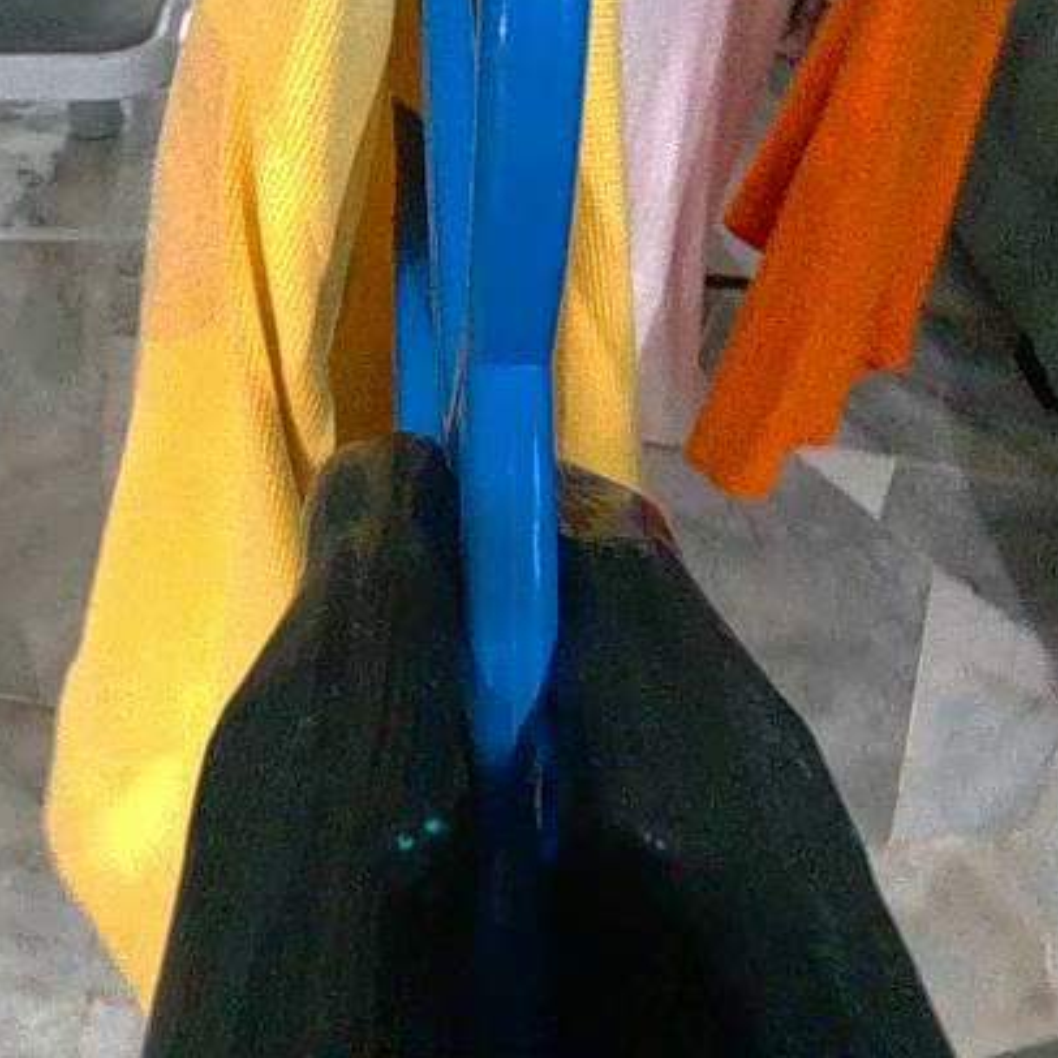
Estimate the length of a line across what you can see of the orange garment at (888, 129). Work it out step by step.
True size ≈ 14.6 cm
Edges: (793, 86), (966, 164)
Size in the image = √((966 - 793)² + (164 - 86)²) = 190 px
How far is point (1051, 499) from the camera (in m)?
1.145
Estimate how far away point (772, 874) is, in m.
0.057
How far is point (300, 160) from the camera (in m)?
0.108
